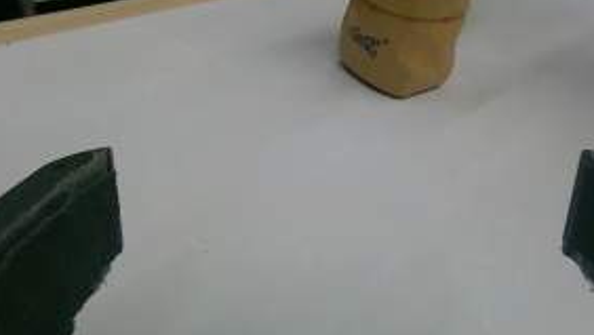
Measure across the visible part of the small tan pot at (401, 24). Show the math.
Physical size ≈ 7.7 cm
Opposite edges: (345, 10), (455, 40)
Apparent size = √((455 - 345)² + (40 - 10)²) = 114 px
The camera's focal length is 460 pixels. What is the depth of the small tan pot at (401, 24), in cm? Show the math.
Depth = focal length · physical size / apparent size = 460 · 7.7 / 114 = 31.1 cm
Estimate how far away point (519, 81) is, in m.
0.363
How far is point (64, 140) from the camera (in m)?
0.254
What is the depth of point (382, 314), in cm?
18.5
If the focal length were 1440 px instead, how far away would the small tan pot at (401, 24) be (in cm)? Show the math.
Depth = focal length · physical size / apparent size = 1440 · 7.7 / 114 = 97.3 cm
